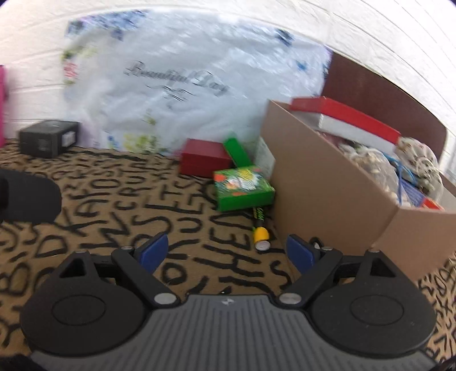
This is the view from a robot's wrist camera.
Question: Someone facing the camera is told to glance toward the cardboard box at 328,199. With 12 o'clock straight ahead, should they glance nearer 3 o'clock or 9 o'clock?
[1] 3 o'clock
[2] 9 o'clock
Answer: [2]

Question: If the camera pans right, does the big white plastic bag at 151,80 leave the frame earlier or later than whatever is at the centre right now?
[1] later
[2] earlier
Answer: [2]

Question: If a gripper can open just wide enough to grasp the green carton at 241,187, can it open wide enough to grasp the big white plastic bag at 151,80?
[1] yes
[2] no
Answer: [2]

